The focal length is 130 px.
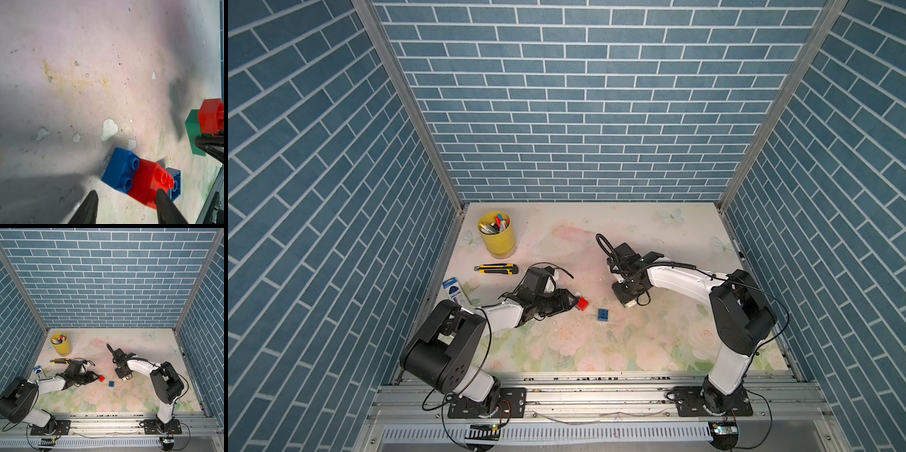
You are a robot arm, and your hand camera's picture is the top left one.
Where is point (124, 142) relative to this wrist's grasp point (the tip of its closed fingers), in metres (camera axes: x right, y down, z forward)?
(0.002, -0.027, 0.033)

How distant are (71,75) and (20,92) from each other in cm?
3.2

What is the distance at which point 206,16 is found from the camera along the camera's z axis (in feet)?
1.145

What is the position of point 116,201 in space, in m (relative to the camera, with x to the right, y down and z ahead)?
(0.005, 0.081, 0.116)

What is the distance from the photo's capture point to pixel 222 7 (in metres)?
0.520

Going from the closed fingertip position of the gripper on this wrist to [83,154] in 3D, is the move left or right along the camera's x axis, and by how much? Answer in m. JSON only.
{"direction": "left", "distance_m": 0.033}

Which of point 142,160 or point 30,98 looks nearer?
point 30,98

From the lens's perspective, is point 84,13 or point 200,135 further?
point 200,135

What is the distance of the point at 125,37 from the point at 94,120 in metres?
0.087

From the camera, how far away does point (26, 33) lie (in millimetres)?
82

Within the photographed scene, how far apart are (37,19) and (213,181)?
0.566 m

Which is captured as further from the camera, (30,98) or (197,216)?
(197,216)

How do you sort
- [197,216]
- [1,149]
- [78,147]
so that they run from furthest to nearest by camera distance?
[197,216], [78,147], [1,149]

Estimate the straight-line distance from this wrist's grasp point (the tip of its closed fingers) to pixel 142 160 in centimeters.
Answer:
3.0

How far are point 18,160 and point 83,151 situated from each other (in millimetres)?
38

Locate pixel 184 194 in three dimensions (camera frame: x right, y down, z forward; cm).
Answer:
(14.0, 14.9, 21.9)

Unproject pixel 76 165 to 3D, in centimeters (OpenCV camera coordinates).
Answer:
(-2.5, 3.8, 9.5)

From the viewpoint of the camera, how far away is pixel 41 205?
3.16 inches

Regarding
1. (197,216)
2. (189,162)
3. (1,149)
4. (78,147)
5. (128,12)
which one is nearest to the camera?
(1,149)

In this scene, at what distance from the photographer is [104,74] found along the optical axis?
0.371ft

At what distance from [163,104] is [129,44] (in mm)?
89

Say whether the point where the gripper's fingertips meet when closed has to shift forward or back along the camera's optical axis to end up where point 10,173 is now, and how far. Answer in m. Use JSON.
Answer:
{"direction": "back", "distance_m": 0.018}

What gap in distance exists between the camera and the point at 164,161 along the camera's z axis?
6.78 inches

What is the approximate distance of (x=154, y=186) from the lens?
9.7 centimetres

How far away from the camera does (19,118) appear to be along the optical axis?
0.077 m

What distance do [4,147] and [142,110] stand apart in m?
0.120

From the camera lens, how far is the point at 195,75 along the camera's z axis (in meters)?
0.271
